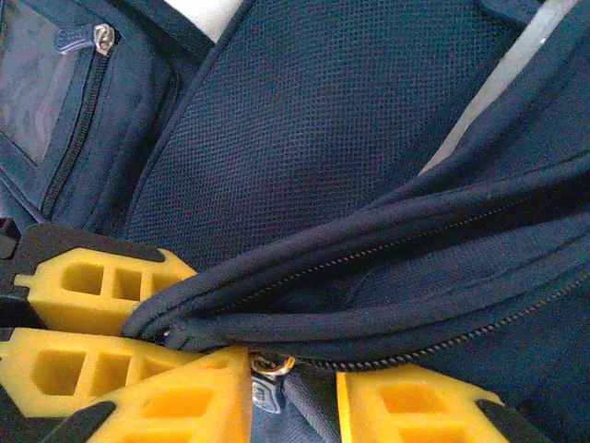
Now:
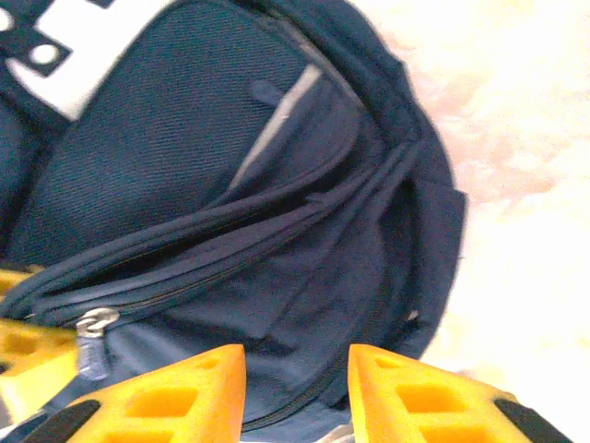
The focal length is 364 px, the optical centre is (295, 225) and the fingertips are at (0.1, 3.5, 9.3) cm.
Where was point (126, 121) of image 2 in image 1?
[287, 43]
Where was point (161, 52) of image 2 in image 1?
out of view
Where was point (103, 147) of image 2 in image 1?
[251, 81]
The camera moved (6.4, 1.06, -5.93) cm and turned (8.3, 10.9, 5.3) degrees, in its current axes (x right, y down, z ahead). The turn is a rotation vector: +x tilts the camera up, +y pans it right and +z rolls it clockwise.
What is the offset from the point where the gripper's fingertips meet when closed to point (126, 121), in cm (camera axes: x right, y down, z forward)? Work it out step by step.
Same point in image 1: (287, 43)
Lens distortion: small
With the camera's turn undone = (287, 43) rotated by (-8.3, -10.9, -5.3) degrees = (205, 106)
Shift in x = 205 - 126 = 79 px
Pixels from centre = 205 - 295 = -90 px
Depth = (focal length * move right - pixels from centre * move ahead) / shift = (364 * 6.4 - (-90) * (-5.93)) / 79 = (2329.6 - 533.7) / 79 = 1795.9 / 79 = 22.7 cm
Right of the camera = (x - centre x) * depth / focal length = (126 - 295) * 22.7 / 364 = -10.5 cm
Down from the camera = (y - centre y) * depth / focal length = (121 - 225) * 22.7 / 364 = -6.5 cm
Offset = (right, down, depth) - fingertips = (-10.5, -6.5, 22.7) - (0.1, 3.5, 9.3) = (-10.6, -10.0, 13.4) cm
Between the fingers? no
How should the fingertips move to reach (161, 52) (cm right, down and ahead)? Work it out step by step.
Same point in image 1: out of view, so can't triangulate
Depth by eye ≈ 22.6 cm
Right of the camera ≈ -8.4 cm
Down from the camera ≈ -10.9 cm
Offset = (right, down, depth) - fingertips = (-8.4, -10.9, 22.6) - (0.1, 3.5, 9.3) = (-8.5, -14.4, 13.3) cm
Between the fingers? no
